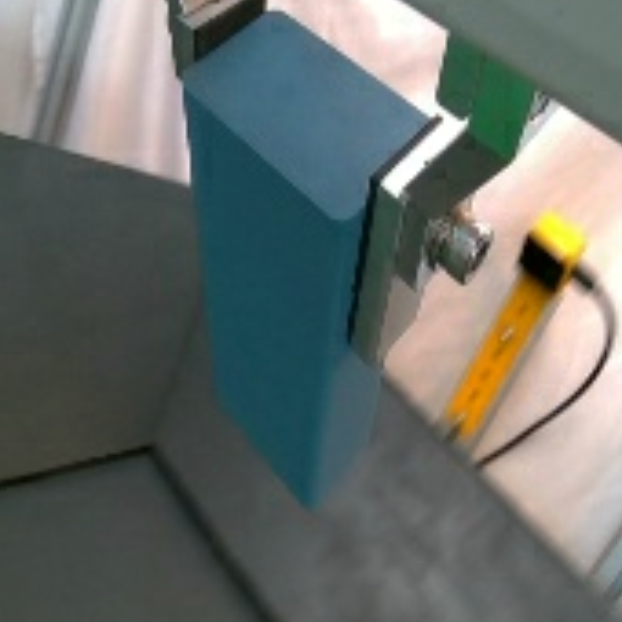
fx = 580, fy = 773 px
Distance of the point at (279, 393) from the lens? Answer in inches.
6.4 inches.
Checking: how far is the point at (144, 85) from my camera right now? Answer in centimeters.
89.0 centimeters.
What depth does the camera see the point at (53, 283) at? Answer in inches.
18.4 inches.
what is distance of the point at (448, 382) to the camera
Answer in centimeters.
64.9 centimeters.
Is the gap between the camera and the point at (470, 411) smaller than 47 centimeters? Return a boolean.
False
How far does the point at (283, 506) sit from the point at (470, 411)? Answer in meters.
0.208 meters.
